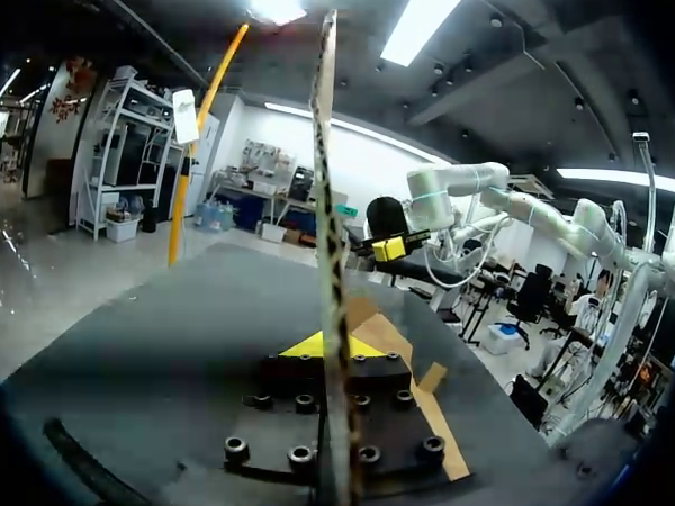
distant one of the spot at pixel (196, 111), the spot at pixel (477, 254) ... The spot at pixel (196, 111).
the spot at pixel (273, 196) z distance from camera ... 4.16 meters.
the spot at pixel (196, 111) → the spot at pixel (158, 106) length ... 0.90 meters.
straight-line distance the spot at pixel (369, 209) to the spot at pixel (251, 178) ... 4.60 meters.
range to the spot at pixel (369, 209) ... 0.42 meters.
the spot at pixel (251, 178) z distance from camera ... 4.41 meters.
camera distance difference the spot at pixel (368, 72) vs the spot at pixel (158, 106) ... 1.06 meters.
